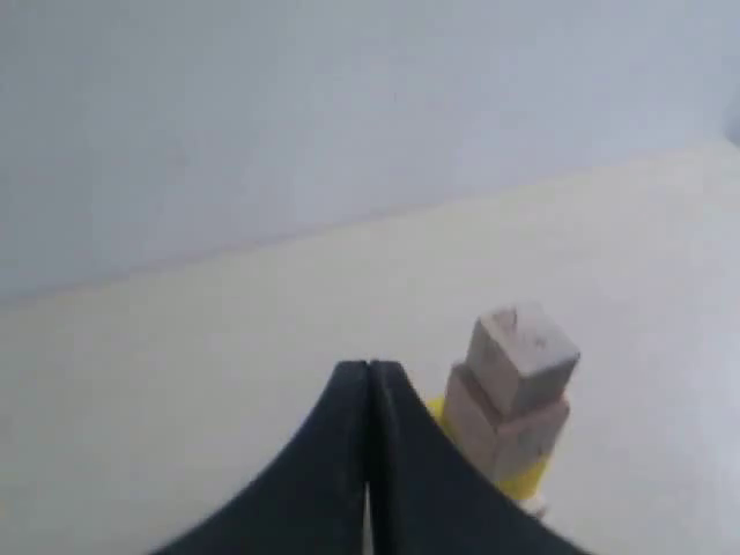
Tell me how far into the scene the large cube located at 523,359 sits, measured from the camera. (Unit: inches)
Around 11.8 inches.

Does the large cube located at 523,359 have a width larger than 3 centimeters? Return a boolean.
True

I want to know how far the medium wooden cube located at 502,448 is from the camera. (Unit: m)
Around 0.317 meters.

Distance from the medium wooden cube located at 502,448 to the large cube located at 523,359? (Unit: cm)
Around 5.6 centimeters.

